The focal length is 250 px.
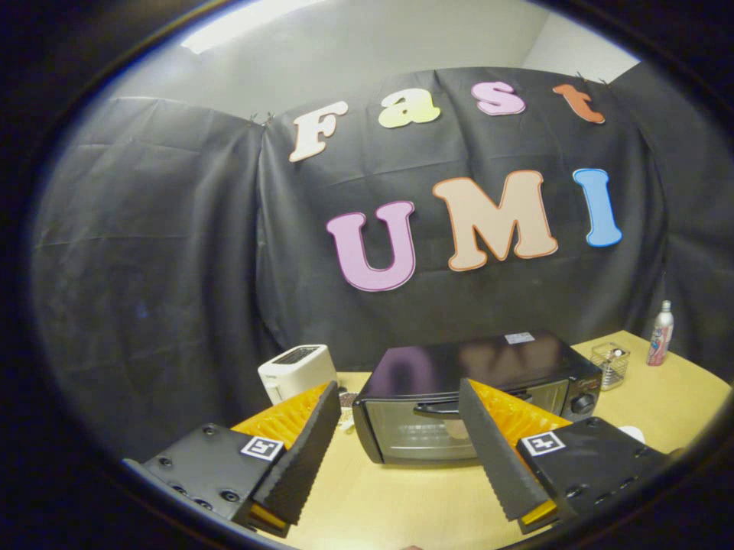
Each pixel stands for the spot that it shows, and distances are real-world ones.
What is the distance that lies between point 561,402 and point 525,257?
0.545 meters

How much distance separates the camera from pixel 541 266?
24.42 inches

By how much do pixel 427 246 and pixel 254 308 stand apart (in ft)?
2.223

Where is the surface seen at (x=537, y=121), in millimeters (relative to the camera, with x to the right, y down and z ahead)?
(576, -658, 576)

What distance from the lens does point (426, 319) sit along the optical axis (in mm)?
740

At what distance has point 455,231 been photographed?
2.281ft

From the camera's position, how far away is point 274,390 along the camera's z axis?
49.8 cm

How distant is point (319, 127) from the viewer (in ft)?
2.796

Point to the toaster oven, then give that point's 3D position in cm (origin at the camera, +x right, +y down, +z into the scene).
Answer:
[445,396], at (9.1, 17.1, 26.0)

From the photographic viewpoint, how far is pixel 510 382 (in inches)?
9.70

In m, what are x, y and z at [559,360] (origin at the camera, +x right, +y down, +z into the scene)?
(0.264, 0.138, 0.254)

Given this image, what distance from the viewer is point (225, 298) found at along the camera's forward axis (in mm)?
786

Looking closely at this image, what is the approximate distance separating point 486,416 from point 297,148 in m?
1.104

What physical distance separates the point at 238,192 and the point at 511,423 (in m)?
1.086

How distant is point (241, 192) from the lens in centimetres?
87.7

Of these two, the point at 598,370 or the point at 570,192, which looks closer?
the point at 598,370

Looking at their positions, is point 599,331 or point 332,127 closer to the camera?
point 599,331

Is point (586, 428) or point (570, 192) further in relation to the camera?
point (570, 192)
